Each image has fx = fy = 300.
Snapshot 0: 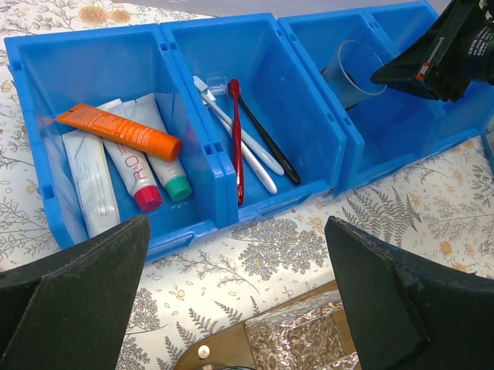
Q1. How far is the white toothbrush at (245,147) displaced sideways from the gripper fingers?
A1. Best guess: 7 millimetres right.

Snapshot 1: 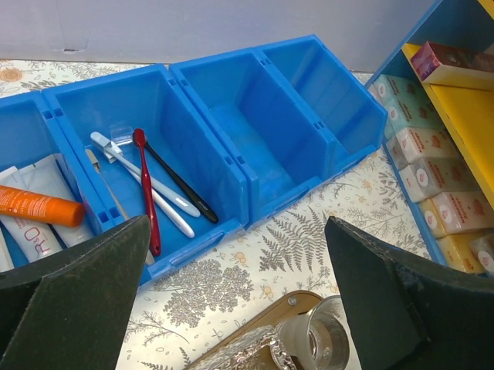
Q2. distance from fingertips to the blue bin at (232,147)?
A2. 235 millimetres away.

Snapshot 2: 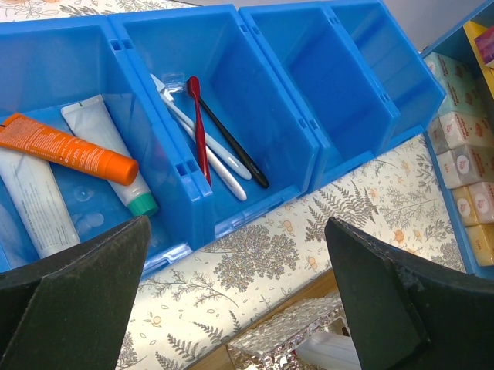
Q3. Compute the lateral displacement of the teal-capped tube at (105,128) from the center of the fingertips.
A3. My estimate is 154 millimetres left.

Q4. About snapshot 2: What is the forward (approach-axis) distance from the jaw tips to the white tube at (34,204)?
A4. The white tube at (34,204): 88 millimetres.

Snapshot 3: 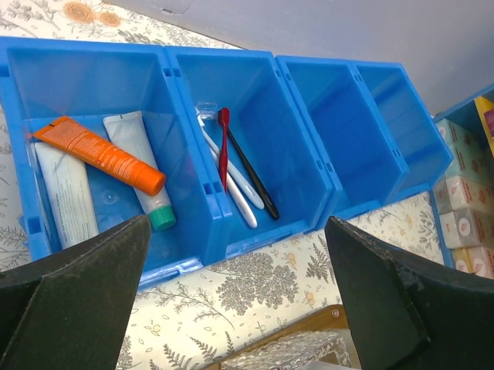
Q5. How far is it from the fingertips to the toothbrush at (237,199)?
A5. approx 264 millimetres

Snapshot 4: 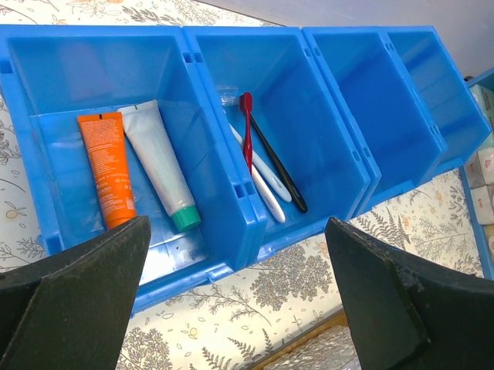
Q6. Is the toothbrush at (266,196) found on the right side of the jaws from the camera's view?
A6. yes

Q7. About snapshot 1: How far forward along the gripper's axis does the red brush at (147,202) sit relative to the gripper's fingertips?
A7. Approximately 160 millimetres.

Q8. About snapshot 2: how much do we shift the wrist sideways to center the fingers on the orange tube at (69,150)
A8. Roughly 168 millimetres left for the orange tube at (69,150).

